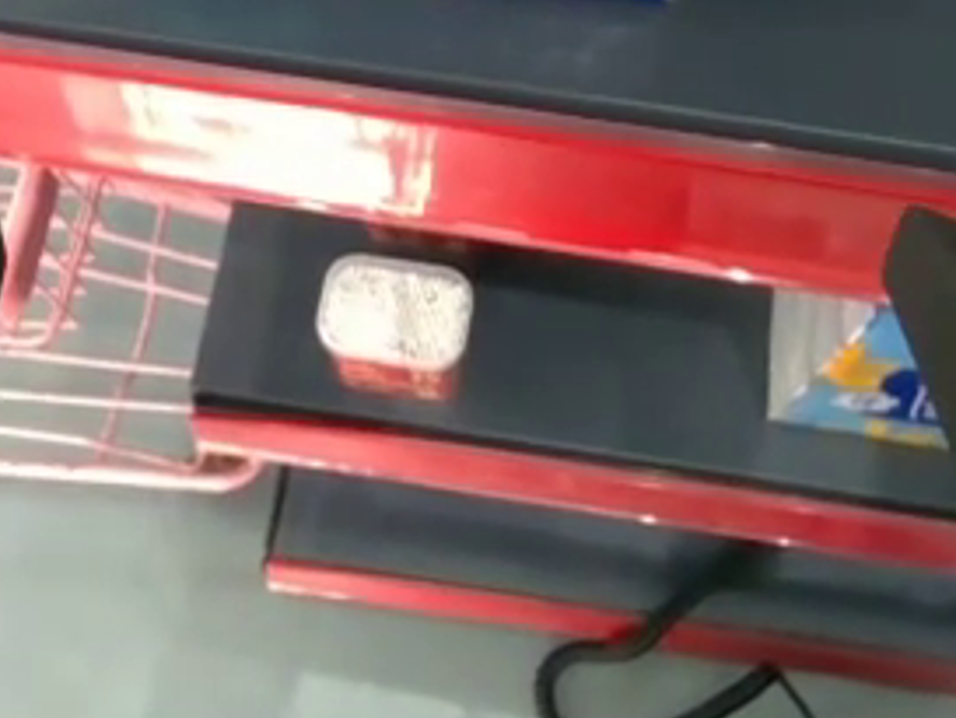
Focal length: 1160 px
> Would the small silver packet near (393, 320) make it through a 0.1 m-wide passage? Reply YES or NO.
YES
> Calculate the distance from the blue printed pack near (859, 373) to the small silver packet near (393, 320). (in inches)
roughly 10 in
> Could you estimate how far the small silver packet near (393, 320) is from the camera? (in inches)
Roughly 27 in from the viewpoint.
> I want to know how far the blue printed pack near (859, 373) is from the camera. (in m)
Maybe 0.61 m.
